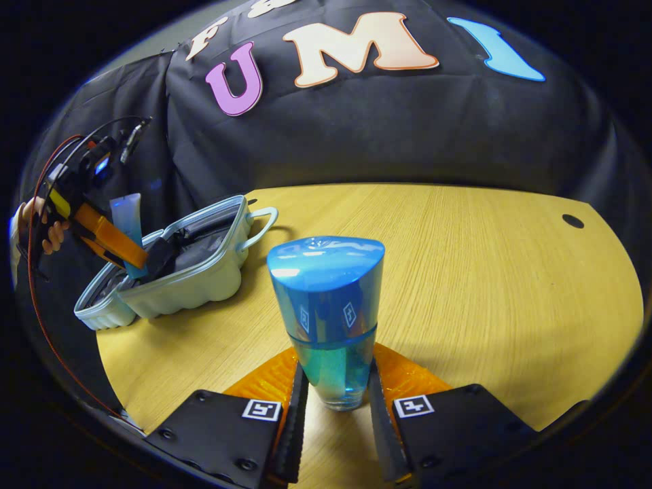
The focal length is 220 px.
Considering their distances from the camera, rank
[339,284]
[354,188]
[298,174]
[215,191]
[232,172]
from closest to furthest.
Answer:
[339,284], [354,188], [298,174], [232,172], [215,191]

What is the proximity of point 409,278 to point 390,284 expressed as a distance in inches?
0.94

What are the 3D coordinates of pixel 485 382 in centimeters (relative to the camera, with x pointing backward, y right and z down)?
(-10.3, 12.9, 12.6)

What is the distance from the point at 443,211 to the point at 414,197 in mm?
88

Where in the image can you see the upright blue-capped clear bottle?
(327, 305)

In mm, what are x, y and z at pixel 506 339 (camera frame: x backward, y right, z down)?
(-128, 165, 98)

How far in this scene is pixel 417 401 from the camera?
0.184 feet

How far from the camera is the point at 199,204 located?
3.023ft

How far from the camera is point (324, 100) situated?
1.410ft

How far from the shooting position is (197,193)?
0.871m

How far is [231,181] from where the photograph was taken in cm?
77.4

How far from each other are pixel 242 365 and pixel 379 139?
54.2 cm

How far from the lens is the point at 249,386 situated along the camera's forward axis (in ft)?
0.259

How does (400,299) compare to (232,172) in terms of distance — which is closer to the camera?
(400,299)

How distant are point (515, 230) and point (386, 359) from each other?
0.317m

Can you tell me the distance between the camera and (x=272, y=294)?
268 millimetres

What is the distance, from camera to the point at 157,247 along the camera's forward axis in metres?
0.358

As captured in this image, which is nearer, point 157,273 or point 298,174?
point 157,273
